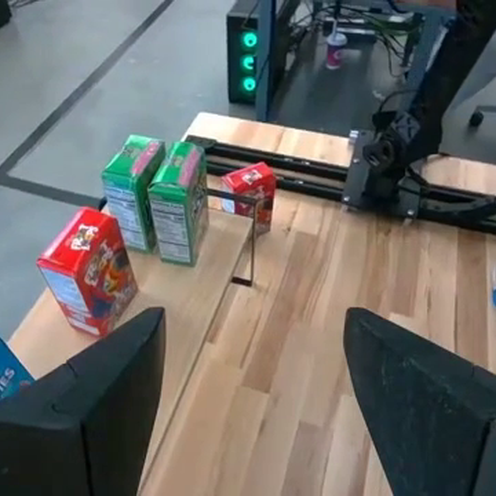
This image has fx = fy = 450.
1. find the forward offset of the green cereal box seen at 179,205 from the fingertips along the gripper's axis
34.0 cm from the fingertips.
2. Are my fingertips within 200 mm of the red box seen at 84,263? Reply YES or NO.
NO
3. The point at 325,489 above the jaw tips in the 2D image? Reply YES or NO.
NO.
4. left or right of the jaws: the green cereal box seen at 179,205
For the green cereal box seen at 179,205, it's left.
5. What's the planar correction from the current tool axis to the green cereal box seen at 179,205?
To line the gripper up with the green cereal box seen at 179,205 in its own frame, it should move 5.2 cm left and 5.4 cm down.
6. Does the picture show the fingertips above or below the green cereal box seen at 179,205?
In the picture, the fingertips are below the green cereal box seen at 179,205.
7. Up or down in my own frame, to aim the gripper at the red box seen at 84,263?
In the gripper's frame, the vertical direction toward the red box seen at 84,263 is down.
